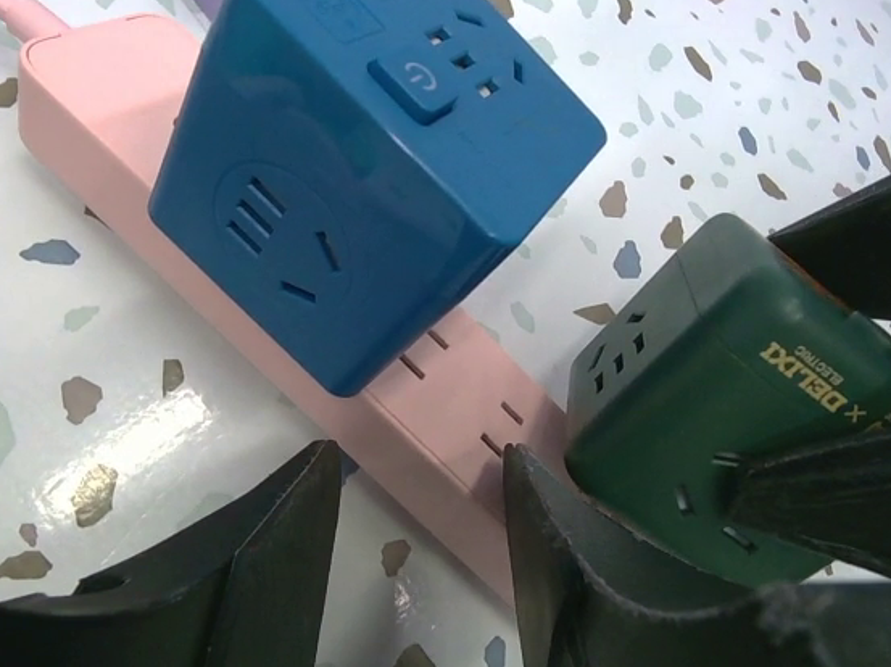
The Euclidean distance from the gripper fingertips to the green cube located at x=735, y=426 is 6.9cm.
